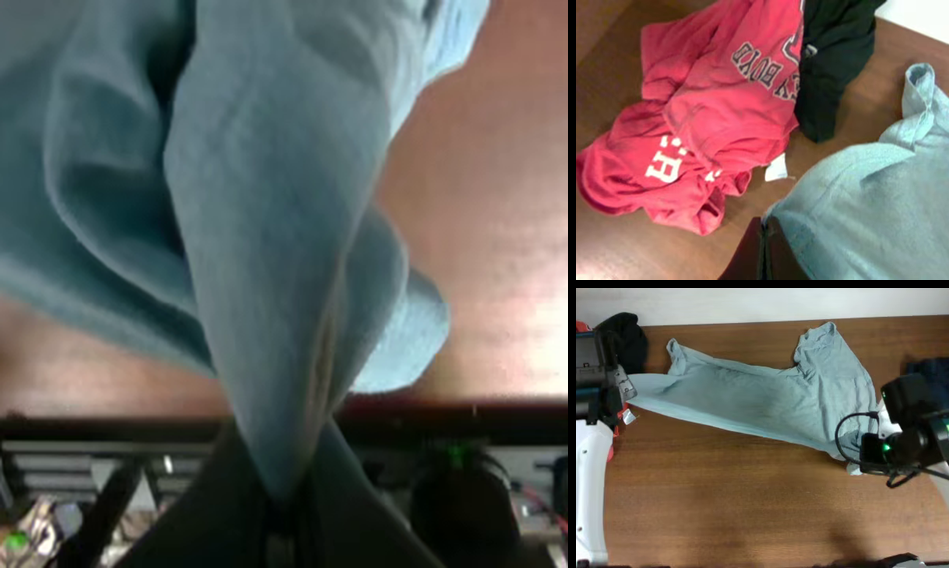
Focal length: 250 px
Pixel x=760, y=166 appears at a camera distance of thirty-eight centimetres.
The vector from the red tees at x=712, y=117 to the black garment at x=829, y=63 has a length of nineteen centimetres.
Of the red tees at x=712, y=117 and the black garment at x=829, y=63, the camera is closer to the red tees.
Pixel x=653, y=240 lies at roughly thirty-six centimetres from the camera.
